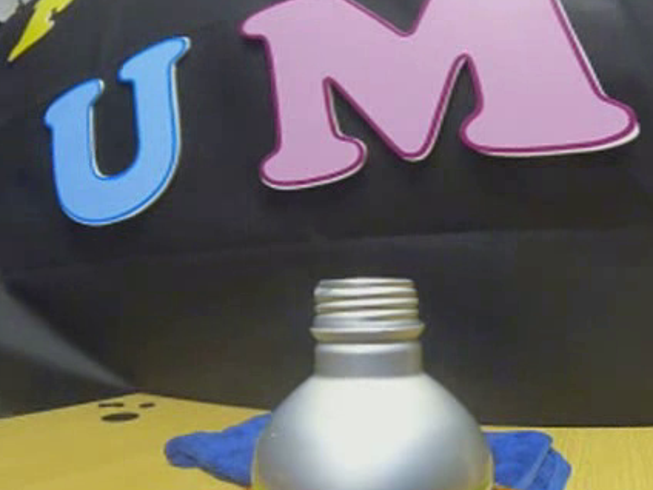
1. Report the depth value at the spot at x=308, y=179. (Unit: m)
0.55 m, roughly.
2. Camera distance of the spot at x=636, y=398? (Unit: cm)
Depth: 41 cm.
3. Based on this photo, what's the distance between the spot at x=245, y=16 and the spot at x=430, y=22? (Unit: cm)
Straight line: 25 cm.
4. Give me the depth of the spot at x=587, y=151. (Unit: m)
0.43 m or so.
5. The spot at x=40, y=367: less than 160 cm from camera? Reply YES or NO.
YES
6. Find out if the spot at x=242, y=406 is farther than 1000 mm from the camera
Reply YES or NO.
NO
